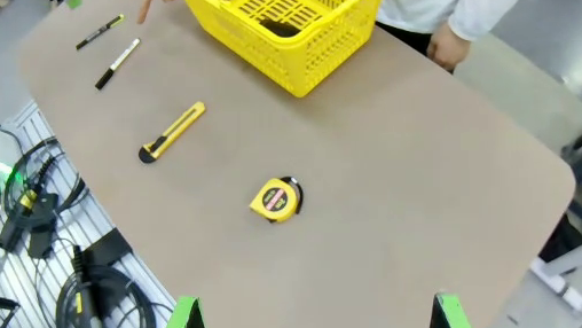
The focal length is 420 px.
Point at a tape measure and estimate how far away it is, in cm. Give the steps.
Pixel: (280, 200)
Edges: (263, 217), (297, 183)
Size in the image = sqrt((297 - 263)^2 + (217 - 183)^2) = 48 px
Actual size ≈ 7.3 cm
Distance = focal length * actual size / size in the image = 420 * 7.3 / 48 = 63.9 cm
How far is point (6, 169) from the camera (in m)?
0.813
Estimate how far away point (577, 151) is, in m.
1.589
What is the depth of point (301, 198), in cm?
63.0
